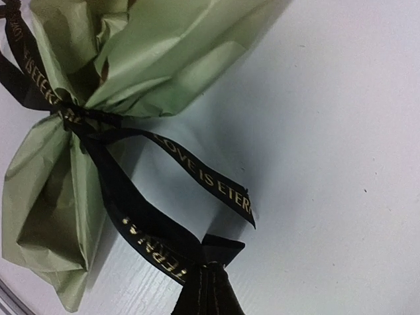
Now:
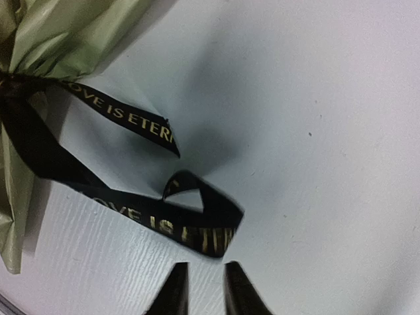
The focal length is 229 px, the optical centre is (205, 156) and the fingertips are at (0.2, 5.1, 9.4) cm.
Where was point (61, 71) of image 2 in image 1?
[143, 110]
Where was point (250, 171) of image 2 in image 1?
[312, 224]
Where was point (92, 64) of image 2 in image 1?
[178, 106]
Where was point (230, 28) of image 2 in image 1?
[306, 78]
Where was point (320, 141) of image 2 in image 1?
[372, 198]
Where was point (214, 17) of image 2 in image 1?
[290, 63]
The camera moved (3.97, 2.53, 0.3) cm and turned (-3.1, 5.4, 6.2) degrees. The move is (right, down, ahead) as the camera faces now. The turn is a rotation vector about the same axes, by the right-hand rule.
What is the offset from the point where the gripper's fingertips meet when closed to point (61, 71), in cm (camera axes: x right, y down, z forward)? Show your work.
In image 1: (143, 110)
Lens distortion: too large to triangulate
Estimated depth ≈ 14.5 cm
Right of the camera ≈ -11.2 cm
Down from the camera ≈ -6.6 cm
From the fingertips = (right, down, depth) - fingertips = (-11.2, -6.6, 14.5) - (0.2, 5.1, 9.4) = (-11.4, -11.7, 5.1) cm
Between the fingers? no
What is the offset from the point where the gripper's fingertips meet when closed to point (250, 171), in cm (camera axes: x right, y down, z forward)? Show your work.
In image 1: (312, 224)
Lens distortion: too large to triangulate
Estimated depth ≈ 17.3 cm
Right of the camera = (x - centre x) * depth / focal length = (250 - 205) * 17.3 / 229 = 3.4 cm
Down from the camera = (y - centre y) * depth / focal length = (171 - 156) * 17.3 / 229 = 1.1 cm
From the fingertips = (right, down, depth) - fingertips = (3.4, 1.1, 17.3) - (0.2, 5.1, 9.4) = (3.2, -4.0, 7.9) cm
Between the fingers? no
